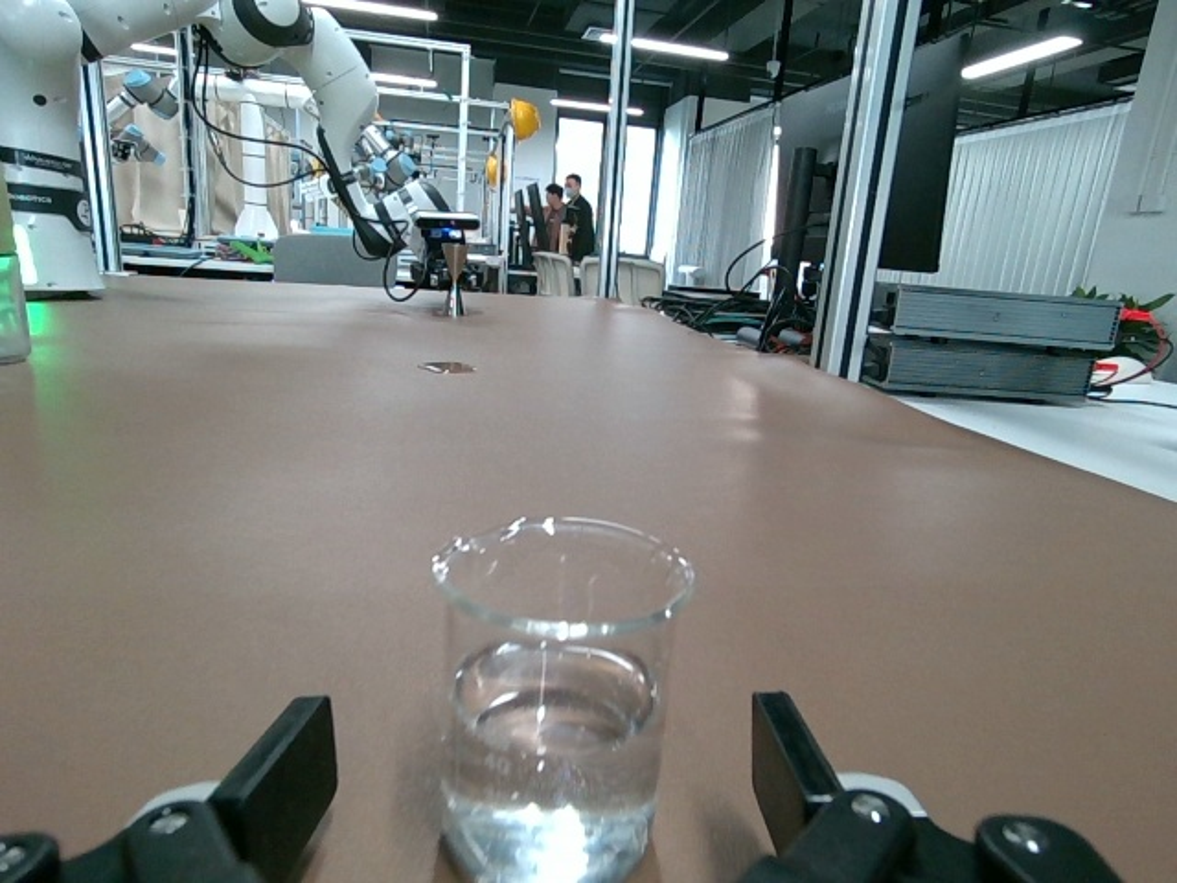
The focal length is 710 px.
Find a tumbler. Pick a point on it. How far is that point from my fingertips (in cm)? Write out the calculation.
Where the fingertips would meet: at (546, 703), depth: about 16.4 cm
Tumbler: at (561, 644), depth: about 20.2 cm
Forward = object depth - fingertip depth = 20.2 - 16.4 = 3.8 cm
Right of the fingertips: about 0.2 cm
Down from the fingertips: about -0.3 cm
Total distance = sqrt(forward^2 + right^2 + down^2) = sqrt(3.8^2 + 0.2^2 + (-0.3)^2) = 3.8 cm
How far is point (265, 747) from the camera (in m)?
0.124
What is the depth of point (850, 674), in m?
0.216
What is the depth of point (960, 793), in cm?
16.8
